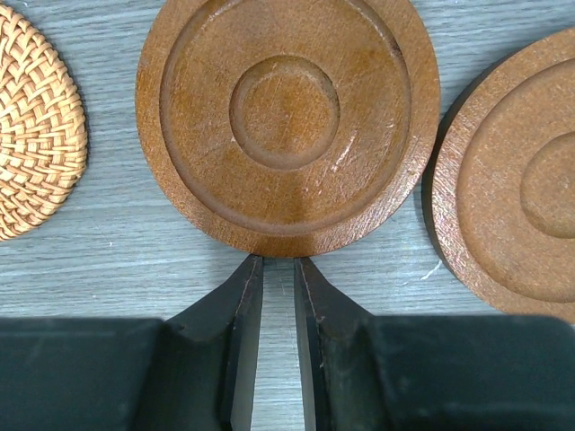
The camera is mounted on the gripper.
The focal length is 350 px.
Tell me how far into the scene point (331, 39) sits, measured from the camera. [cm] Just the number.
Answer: 12.1
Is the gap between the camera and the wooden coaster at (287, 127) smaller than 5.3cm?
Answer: No
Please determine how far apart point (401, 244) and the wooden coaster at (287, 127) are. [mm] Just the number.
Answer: 67
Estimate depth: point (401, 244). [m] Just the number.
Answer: 0.146
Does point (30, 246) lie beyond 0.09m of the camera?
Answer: Yes
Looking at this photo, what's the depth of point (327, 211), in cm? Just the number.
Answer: 13.6
